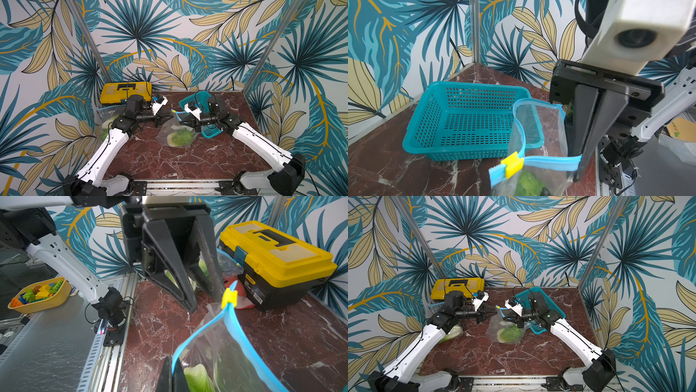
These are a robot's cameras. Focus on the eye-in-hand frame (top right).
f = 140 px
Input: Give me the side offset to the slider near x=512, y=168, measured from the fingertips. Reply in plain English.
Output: To be in line with the slider near x=512, y=168, the fingertips should slide 0.2 inches to the left.
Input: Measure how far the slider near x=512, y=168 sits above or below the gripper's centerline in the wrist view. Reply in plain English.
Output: The vertical component of the slider near x=512, y=168's offset from the gripper axis, in the wrist image, is 0.5 inches up.
